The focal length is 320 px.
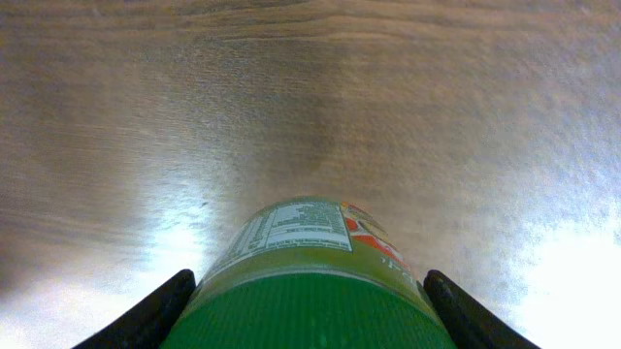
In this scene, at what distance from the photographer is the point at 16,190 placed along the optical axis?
0.942 ft

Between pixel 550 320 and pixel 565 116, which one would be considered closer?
pixel 565 116

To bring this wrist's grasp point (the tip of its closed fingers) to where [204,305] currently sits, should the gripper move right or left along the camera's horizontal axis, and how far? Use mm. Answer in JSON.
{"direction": "left", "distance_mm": 22}

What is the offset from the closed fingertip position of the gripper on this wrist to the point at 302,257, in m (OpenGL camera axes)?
(-0.001, 0.016, 0.023)

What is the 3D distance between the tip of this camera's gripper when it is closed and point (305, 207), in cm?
2.5

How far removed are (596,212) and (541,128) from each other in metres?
0.045

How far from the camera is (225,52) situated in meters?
0.165

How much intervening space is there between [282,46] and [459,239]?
0.131 metres

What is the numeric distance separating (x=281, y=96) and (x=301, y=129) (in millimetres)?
20

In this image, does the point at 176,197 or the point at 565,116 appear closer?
the point at 565,116

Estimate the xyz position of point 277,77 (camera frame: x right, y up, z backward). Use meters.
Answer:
(-0.015, 0.049, -0.160)

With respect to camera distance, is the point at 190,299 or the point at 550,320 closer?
the point at 190,299

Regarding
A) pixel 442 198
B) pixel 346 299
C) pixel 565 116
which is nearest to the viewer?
pixel 346 299

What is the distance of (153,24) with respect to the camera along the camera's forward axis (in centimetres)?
17.3

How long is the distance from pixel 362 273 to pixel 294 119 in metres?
0.111

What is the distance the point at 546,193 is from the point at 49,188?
0.354 metres

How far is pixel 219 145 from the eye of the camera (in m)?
0.189

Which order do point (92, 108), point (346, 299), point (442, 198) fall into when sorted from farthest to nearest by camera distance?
1. point (92, 108)
2. point (442, 198)
3. point (346, 299)

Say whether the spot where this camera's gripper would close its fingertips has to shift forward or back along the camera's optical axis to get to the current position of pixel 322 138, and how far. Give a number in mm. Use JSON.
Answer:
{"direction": "forward", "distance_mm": 69}

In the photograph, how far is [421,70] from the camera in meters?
0.136

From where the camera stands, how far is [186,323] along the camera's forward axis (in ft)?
0.216

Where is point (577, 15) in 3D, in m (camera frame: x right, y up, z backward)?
(0.097, 0.057, -0.112)

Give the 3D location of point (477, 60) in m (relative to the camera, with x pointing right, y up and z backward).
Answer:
(0.069, 0.046, -0.128)

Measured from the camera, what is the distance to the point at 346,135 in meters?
0.159

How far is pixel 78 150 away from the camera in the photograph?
0.236 metres

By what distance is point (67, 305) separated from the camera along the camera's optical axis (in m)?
0.344

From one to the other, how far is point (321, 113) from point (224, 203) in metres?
0.091
